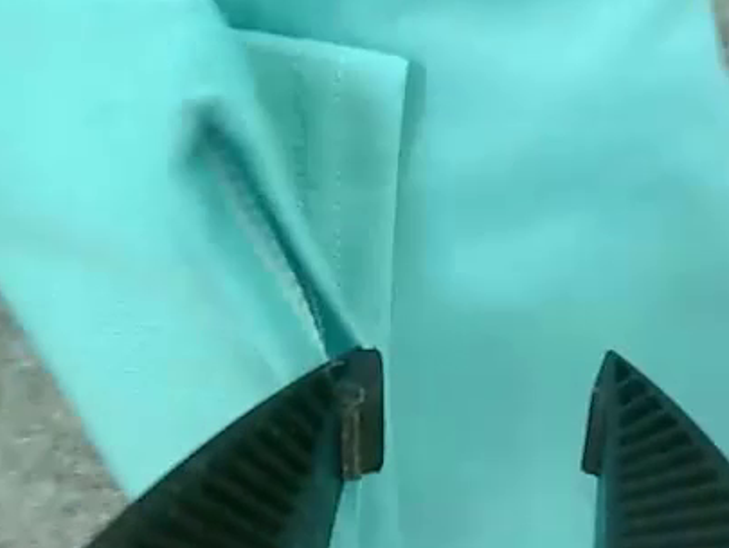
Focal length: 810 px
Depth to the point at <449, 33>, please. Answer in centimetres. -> 14.5 cm.
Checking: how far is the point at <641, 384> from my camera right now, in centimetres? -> 12.3 cm.
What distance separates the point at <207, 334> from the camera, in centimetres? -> 14.9 cm.
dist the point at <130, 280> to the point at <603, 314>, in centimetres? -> 9.2 cm.
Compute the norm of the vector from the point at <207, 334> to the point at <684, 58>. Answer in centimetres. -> 10.1 cm.
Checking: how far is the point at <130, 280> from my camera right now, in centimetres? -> 14.6 cm.
